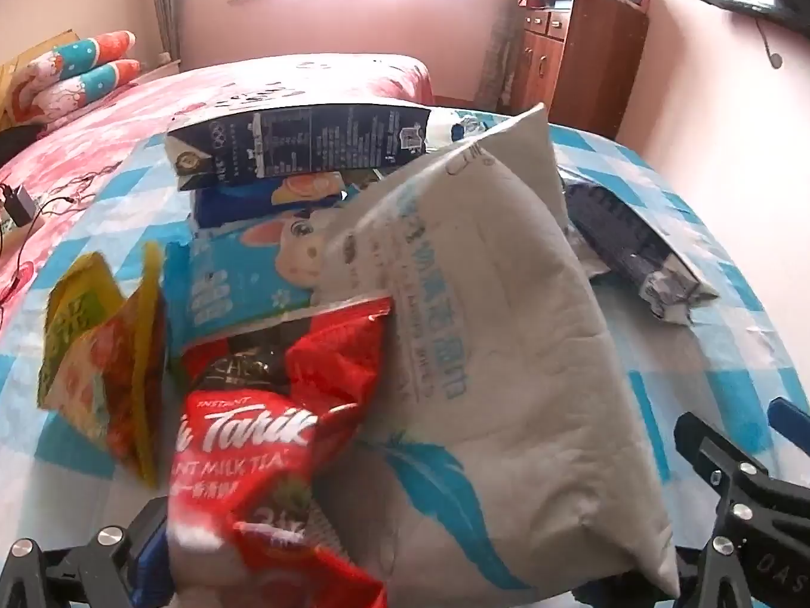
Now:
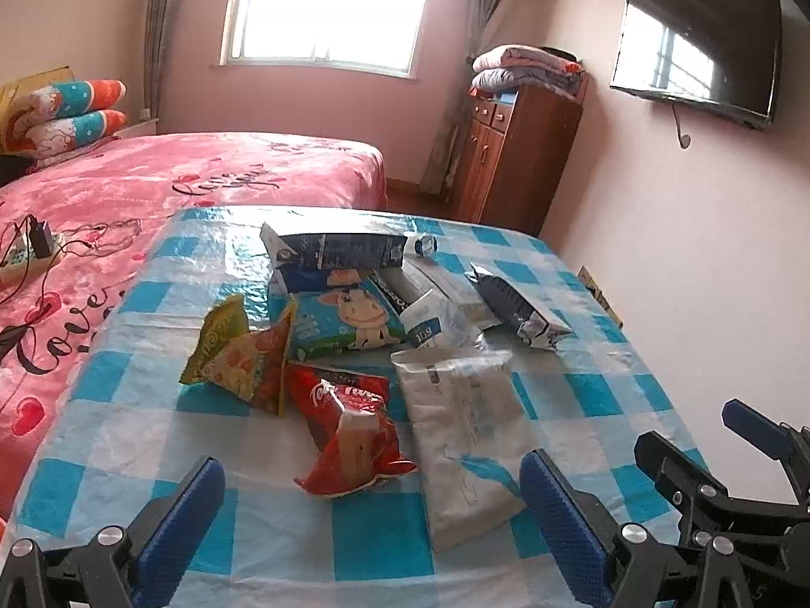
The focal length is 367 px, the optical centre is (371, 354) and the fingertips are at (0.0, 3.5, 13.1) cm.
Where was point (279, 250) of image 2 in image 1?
[178, 157]
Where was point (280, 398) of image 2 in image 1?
[141, 452]
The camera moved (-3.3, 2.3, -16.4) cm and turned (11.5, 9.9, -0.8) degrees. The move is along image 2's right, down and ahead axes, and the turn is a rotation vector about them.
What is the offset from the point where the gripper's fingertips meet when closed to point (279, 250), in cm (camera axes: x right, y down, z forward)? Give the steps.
Match in image 1: (178, 157)
Lens distortion: too large to triangulate
Depth ~ 29.6 cm
Right of the camera ~ -7.8 cm
Down from the camera ~ -8.8 cm
Offset = (right, down, depth) - fingertips = (-7.8, -8.8, 29.6) - (0.0, 3.5, 13.1) = (-7.8, -12.3, 16.5) cm
Between the fingers? no
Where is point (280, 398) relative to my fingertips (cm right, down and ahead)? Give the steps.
Match in image 1: (141, 452)
Lens distortion: too large to triangulate
Depth ~ 24.4 cm
Right of the camera ~ -6.2 cm
Down from the camera ~ 3.0 cm
Offset = (right, down, depth) - fingertips = (-6.2, 3.0, 24.4) - (0.0, 3.5, 13.1) = (-6.2, -0.5, 11.3) cm
Between the fingers? no
